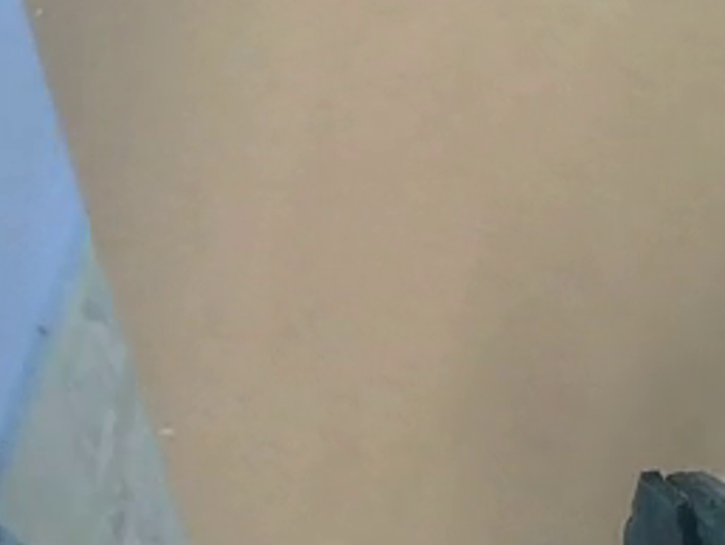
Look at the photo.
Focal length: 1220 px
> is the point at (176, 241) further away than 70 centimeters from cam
Nope
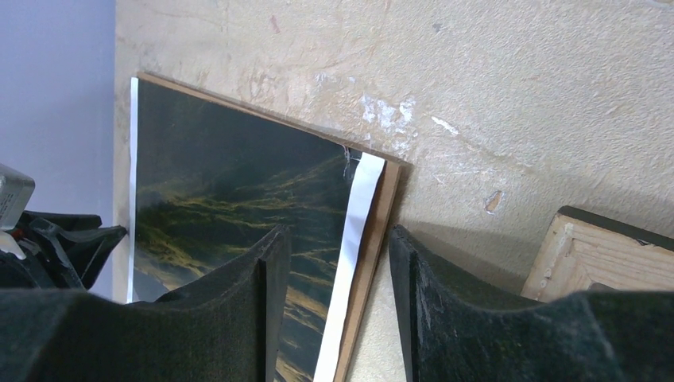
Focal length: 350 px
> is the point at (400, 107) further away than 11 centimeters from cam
Yep
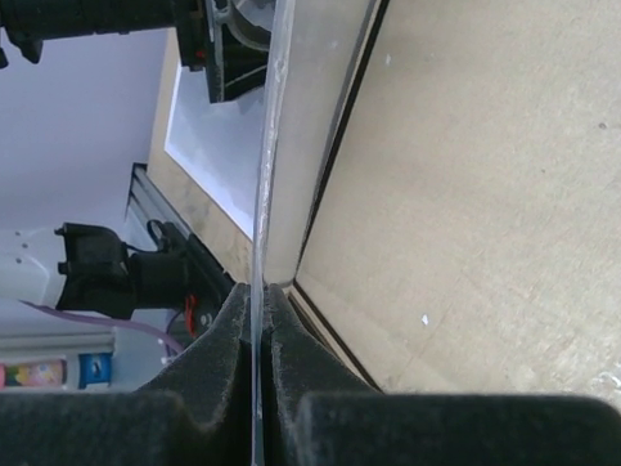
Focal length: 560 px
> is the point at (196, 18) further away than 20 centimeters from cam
Yep
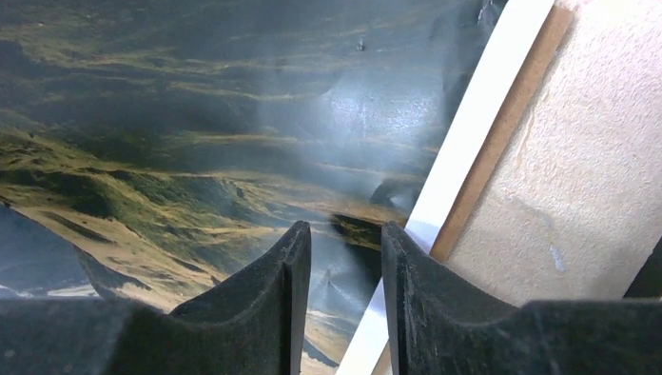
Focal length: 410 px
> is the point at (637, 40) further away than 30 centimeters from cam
Nope
